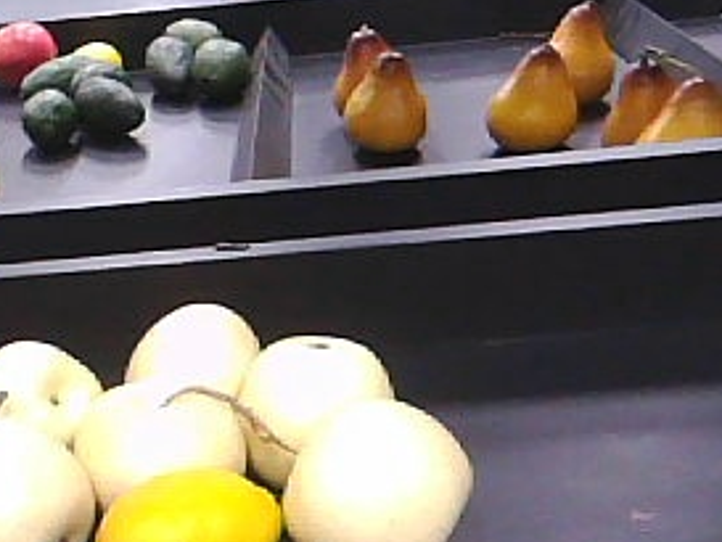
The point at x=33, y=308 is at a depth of 0.790 m.
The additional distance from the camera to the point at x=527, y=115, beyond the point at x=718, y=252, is 0.323 m.
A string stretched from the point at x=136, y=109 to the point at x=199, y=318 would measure 0.602 m.
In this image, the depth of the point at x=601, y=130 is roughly 1.197 m.
